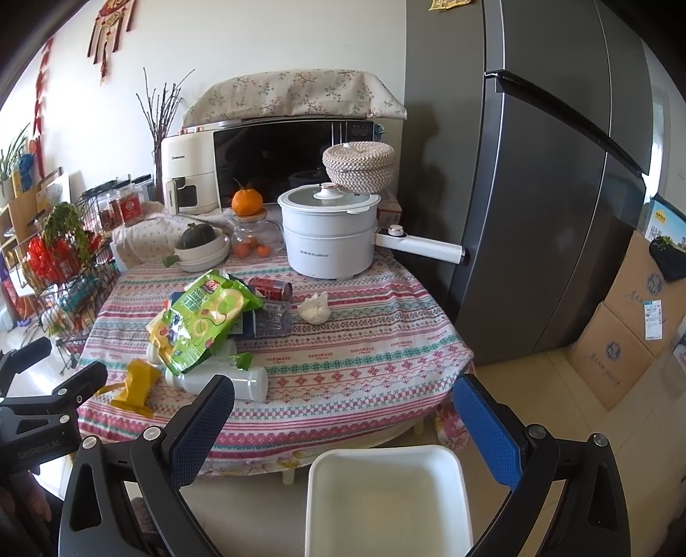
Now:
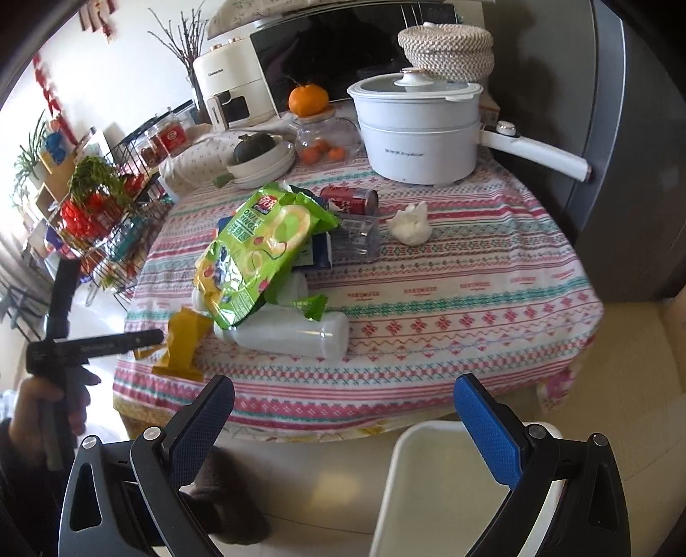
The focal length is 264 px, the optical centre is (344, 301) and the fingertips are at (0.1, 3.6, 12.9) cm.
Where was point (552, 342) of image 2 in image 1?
[425, 382]
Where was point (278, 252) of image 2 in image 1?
[220, 321]
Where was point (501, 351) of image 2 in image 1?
[383, 392]
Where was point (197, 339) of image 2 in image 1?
[150, 384]
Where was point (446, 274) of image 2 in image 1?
[340, 344]
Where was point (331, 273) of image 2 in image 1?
[254, 343]
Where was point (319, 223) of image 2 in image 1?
[249, 303]
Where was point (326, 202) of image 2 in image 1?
[254, 289]
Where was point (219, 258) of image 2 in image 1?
[172, 322]
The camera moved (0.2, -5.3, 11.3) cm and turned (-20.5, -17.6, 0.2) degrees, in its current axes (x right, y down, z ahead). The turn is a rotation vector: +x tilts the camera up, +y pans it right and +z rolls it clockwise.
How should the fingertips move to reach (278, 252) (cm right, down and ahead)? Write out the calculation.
Match in image 1: (220, 321)
Lens distortion: too large to triangulate
Depth by eye ≈ 26.1 cm
Right of the camera ≈ -6.8 cm
Down from the camera ≈ -4.9 cm
From the fingertips = (right, down, depth) - fingertips = (-6.8, -4.9, 26.1) - (0.1, 3.6, 12.9) = (-6.9, -8.5, 13.2) cm
Would the fingertips close on that exact spot? no
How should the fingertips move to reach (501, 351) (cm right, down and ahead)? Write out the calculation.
Match in image 1: (383, 392)
Lens distortion: large, but it mostly cancels out here
With the camera's turn undone = (383, 392) rotated by (20.5, 17.6, -0.2) degrees = (469, 297)
Shift in y = 297 - 351 = -54 px
Pixels from centre = 297 - 301 = -4 px
Depth = (focal length · move down - pixels from centre · move ahead) / shift = (264 · (-5.3) - (-4) · 11.3) / (-54) = (-1399.2 - (-45.2)) / (-54) = -1354 / (-54) = 25.1 cm
Right of the camera ≈ 17.4 cm
Down from the camera ≈ 5.6 cm
From the fingertips = (right, down, depth) - fingertips = (17.4, 5.6, 25.1) - (0.1, 3.6, 12.9) = (17.3, 2.0, 12.2) cm
Would the fingertips close on that exact spot? no
